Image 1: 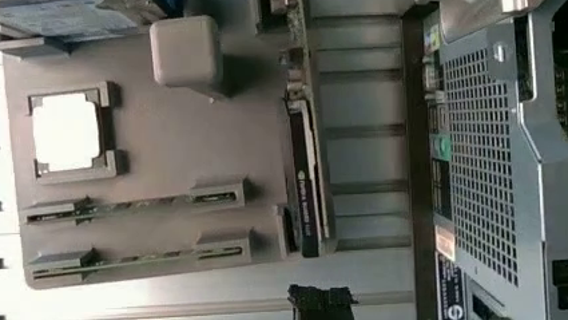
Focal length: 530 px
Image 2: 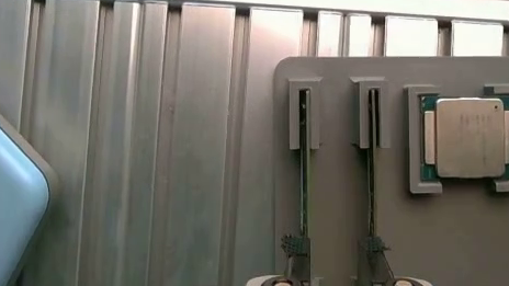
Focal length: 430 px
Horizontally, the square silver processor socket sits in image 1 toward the left.
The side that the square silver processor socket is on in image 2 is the right.
